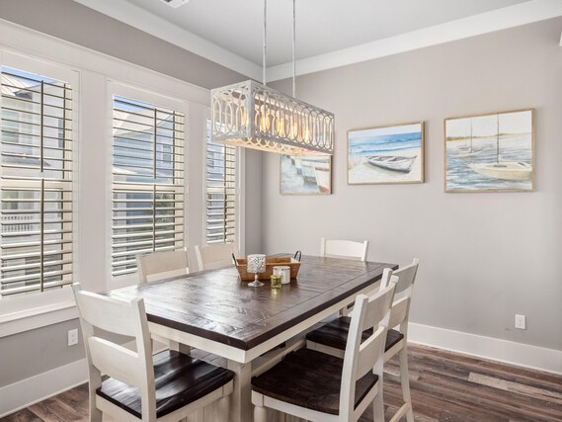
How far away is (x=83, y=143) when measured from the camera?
2.59 m

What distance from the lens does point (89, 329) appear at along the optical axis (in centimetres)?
149

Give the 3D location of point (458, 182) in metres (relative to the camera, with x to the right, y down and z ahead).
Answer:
(1.51, -0.24, 3.16)

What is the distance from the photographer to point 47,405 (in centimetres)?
231

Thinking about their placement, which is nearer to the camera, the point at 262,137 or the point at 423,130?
the point at 262,137

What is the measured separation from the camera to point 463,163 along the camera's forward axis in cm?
314

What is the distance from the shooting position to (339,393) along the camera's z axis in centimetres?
146

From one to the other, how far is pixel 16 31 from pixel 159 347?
8.08ft

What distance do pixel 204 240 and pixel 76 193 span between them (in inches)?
50.5

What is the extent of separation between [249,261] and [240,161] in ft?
6.85

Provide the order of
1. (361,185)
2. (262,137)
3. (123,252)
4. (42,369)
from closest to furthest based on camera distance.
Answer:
1. (262,137)
2. (42,369)
3. (123,252)
4. (361,185)

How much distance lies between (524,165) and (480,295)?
1.10 m

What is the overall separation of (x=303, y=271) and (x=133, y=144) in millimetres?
1662

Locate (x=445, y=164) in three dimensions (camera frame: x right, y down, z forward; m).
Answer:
(1.43, -0.40, 3.23)

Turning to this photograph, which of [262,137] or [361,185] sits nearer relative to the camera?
[262,137]

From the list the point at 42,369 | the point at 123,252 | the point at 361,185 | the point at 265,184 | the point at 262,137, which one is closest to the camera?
the point at 262,137

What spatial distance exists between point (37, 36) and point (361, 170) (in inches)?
110

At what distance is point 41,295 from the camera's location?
2.38 metres

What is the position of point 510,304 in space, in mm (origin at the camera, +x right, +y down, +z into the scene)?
(1835, 752, 2991)

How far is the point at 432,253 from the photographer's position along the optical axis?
3323 millimetres

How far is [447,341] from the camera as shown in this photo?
3.24 m

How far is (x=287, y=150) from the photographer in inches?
97.2
